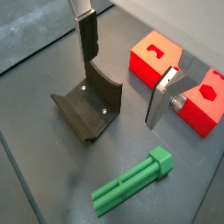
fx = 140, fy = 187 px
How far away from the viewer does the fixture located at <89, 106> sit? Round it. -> ~34cm
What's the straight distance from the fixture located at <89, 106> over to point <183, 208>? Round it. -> ~25cm
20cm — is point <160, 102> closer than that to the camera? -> yes
